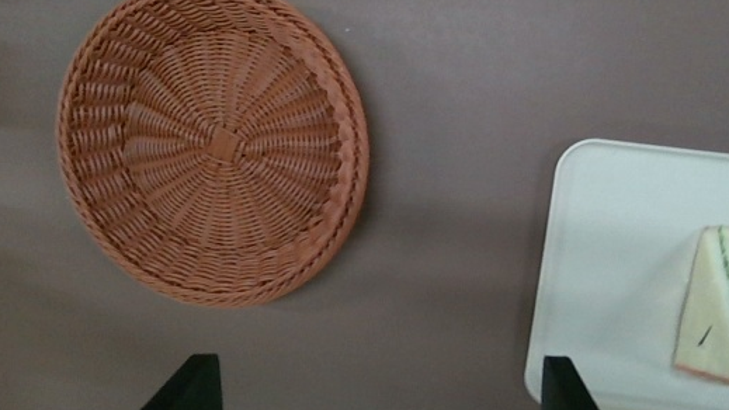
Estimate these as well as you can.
The sideways correction needed to align the end effector with the tray @ (606, 250) is 18.4 cm right.
The axial distance from the jaws to the tray @ (606, 250) is 34.4 cm.
